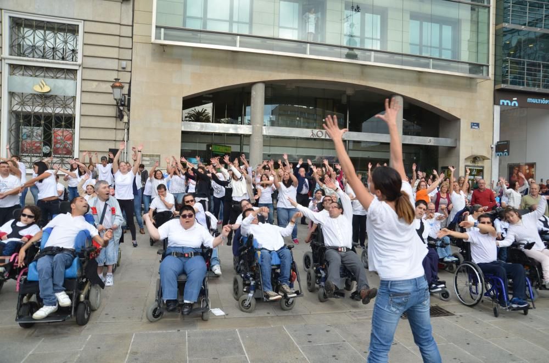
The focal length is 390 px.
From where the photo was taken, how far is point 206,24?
53.8 ft

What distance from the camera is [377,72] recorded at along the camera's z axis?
18656mm

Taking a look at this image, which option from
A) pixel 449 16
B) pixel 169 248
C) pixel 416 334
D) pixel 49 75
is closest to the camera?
pixel 416 334

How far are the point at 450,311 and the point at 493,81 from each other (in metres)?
18.7

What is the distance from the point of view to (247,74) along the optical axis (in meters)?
17.3

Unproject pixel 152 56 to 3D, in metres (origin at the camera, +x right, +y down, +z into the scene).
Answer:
(-5.02, -5.16, 16.12)

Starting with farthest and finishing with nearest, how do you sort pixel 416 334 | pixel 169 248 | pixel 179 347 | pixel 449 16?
pixel 449 16 > pixel 169 248 > pixel 179 347 > pixel 416 334

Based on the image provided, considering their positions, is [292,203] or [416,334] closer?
[416,334]

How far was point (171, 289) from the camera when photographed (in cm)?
465

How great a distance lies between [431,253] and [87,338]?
16.7ft

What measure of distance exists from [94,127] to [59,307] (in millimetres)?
12351

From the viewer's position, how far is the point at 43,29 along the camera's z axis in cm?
1513

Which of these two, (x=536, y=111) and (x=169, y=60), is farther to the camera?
(x=536, y=111)

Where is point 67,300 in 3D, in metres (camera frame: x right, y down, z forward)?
(-2.35, 1.35, 4.43)

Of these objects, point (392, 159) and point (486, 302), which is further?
point (486, 302)

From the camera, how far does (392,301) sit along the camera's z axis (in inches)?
103

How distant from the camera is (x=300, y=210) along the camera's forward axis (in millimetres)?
6141

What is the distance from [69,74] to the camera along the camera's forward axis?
15.3 m

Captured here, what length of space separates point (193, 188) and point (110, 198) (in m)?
4.59

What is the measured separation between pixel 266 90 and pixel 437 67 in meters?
8.43

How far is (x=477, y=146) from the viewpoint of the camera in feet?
66.4

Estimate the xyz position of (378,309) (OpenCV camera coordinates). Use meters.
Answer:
(0.71, 0.88, 2.67)

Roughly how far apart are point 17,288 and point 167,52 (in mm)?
13496
